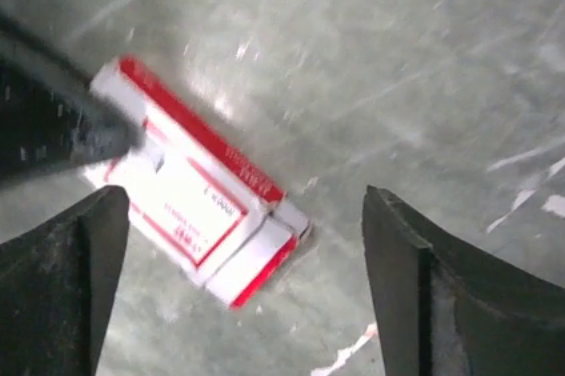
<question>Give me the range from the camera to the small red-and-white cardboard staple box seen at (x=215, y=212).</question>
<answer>~7.1 inches.</answer>
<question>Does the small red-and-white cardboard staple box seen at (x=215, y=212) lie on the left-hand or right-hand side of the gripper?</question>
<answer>Left.</answer>
